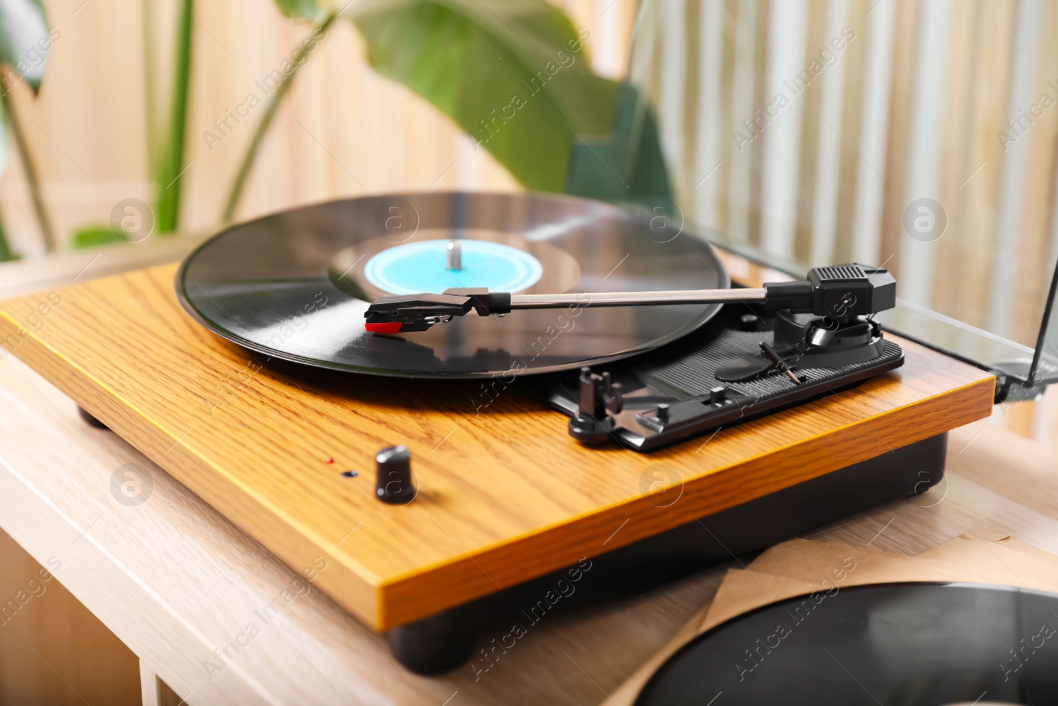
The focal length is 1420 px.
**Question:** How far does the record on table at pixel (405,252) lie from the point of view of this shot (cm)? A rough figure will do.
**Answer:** 84 cm

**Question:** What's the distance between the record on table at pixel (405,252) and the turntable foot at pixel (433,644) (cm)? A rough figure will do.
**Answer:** 30 cm

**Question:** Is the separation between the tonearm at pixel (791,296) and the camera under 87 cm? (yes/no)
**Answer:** yes

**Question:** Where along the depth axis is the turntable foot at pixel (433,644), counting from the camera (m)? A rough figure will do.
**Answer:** 0.60 m

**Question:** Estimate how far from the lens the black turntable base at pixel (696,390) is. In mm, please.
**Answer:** 663 mm

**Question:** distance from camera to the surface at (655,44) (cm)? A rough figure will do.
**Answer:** 106 cm

